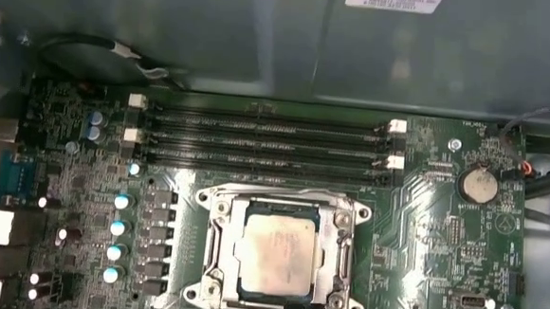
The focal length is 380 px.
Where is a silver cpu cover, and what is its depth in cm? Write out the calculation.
Location: (280, 242)
Endpoints: (205, 248), (351, 259)
Size in pixels = sqrt((351 - 205)**2 + (259 - 248)**2) = 146 px
Real size ~ 8.3 cm
Depth = focal length * real size / size in pixels = 380 * 8.3 / 146 = 21.6 cm
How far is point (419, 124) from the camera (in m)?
0.23
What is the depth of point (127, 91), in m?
0.23
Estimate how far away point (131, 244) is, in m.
0.22
